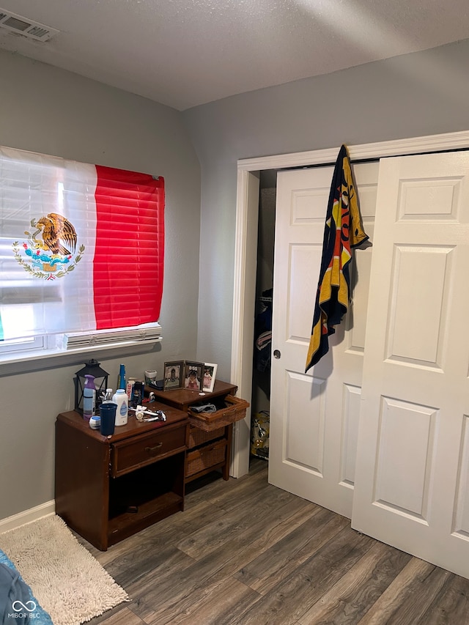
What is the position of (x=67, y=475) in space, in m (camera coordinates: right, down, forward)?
(-0.90, 0.87, 2.58)

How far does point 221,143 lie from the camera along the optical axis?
10.1 ft

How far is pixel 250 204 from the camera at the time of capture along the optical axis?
3.10 m

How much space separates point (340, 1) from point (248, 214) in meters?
1.49

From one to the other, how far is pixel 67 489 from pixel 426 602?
1841 mm

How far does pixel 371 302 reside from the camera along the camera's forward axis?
2.50 m

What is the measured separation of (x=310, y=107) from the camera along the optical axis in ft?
8.36

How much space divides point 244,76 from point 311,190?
0.72m

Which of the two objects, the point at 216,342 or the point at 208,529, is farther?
the point at 216,342

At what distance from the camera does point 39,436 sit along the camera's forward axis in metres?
2.58

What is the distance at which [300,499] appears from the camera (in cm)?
302

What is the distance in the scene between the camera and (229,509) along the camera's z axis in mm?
2855

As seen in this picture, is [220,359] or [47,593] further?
[220,359]

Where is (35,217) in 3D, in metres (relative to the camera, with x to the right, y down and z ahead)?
(-1.01, -0.48, 2.45)

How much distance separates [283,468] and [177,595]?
45.5 inches

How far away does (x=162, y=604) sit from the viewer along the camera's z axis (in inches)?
81.9

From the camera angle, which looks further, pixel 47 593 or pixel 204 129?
pixel 204 129

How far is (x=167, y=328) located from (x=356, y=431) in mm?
1373

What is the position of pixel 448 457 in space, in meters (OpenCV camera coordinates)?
(1.04, 0.70, 2.33)

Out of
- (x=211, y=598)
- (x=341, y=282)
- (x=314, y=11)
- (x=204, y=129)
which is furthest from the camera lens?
(x=204, y=129)

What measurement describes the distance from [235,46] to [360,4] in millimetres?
597

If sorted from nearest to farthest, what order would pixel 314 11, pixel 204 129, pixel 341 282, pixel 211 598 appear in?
pixel 314 11
pixel 211 598
pixel 341 282
pixel 204 129

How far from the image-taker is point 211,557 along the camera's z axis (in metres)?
2.41
